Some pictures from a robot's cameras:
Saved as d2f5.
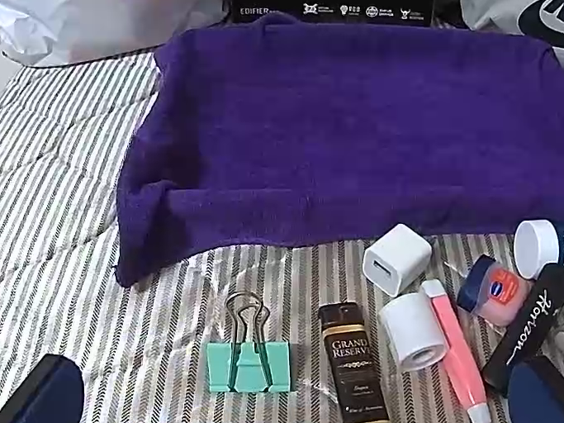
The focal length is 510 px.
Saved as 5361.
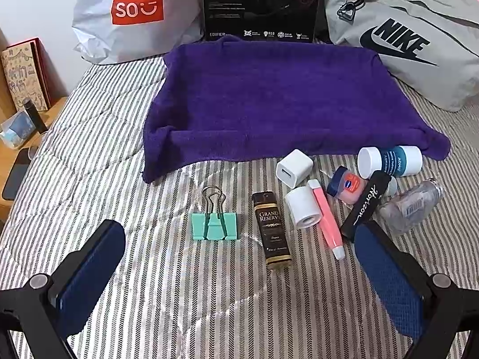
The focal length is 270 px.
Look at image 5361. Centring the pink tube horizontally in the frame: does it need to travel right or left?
left
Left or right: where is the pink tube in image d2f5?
right
